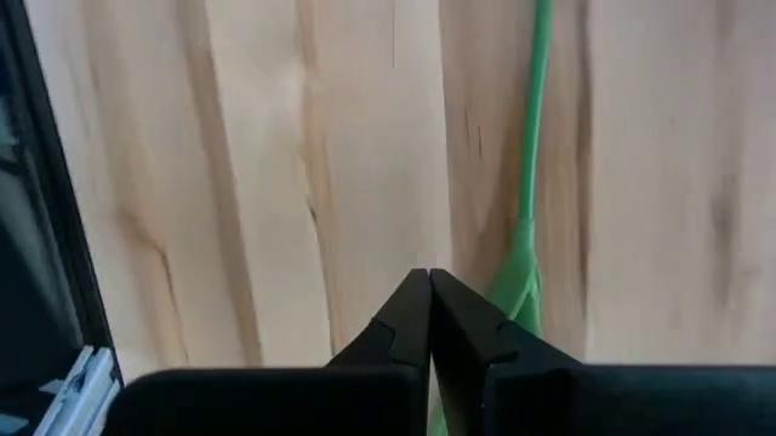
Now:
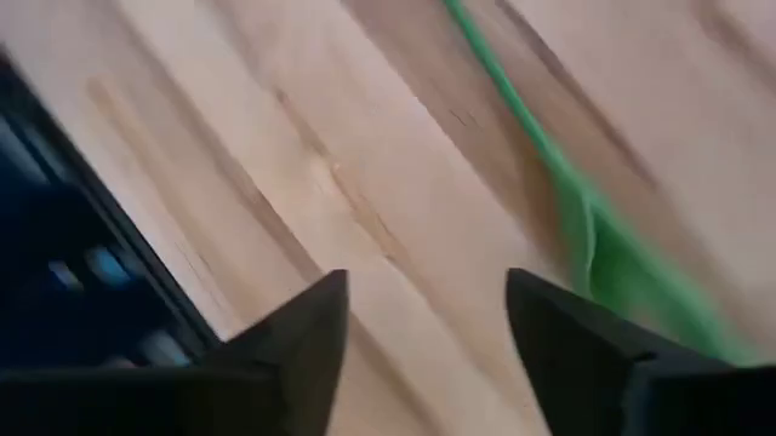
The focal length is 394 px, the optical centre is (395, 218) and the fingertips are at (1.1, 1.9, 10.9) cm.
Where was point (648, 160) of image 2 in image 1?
[591, 284]
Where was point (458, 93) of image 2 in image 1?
[484, 98]
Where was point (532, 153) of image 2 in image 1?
[511, 213]
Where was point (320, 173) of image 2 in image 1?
[293, 85]
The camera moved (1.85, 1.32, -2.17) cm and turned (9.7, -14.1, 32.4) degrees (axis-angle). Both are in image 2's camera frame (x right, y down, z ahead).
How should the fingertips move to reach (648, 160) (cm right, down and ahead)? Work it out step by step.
Same point in image 1: (591, 284)
Lens distortion: small
Corrected for the turn = (591, 284) rotated by (-9.7, 14.1, -32.4) degrees = (760, 198)
Parallax in x = 760 - 648 = 112 px
Pixels from centre = 760 - 395 = 365 px
Depth = (focal length × move right - pixels from centre × move ahead) / parallax = (394 × 1.85 - 365 × (-2.17)) / 112 = (728.9 - (-792.05)) / 112 = 1520.95 / 112 = 13.6 cm
Right of the camera = (x - centre x) × depth / focal length = (648 - 395) × 13.6 / 394 = 8.7 cm
Down from the camera = (y - centre y) × depth / focal length = (160 - 218) × 13.6 / 394 = -2.0 cm
Offset = (right, down, depth) - fingertips = (8.7, -2.0, 13.6) - (1.1, 1.9, 10.9) = (7.6, -3.9, 2.7) cm
Would closing now pinch that exact spot? no
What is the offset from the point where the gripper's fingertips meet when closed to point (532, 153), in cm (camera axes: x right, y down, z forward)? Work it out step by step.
Same point in image 1: (511, 213)
Lens distortion: small
Corrected for the turn = (511, 213) rotated by (-9.7, 14.1, -32.4) degrees = (617, 183)
Parallax in x = 617 - 532 = 85 px
Pixels from centre = 617 - 395 = 222 px
Depth = (focal length × move right - pixels from centre × move ahead) / parallax = (394 × 1.85 - 222 × (-2.17)) / 85 = (728.9 - (-481.74)) / 85 = 1210.64 / 85 = 14.2 cm
Right of the camera = (x - centre x) × depth / focal length = (532 - 395) × 14.2 / 394 = 4.9 cm
Down from the camera = (y - centre y) × depth / focal length = (153 - 218) × 14.2 / 394 = -2.3 cm
Offset = (right, down, depth) - fingertips = (4.9, -2.3, 14.2) - (1.1, 1.9, 10.9) = (3.8, -4.2, 3.3) cm
Would closing now pinch that exact spot? no
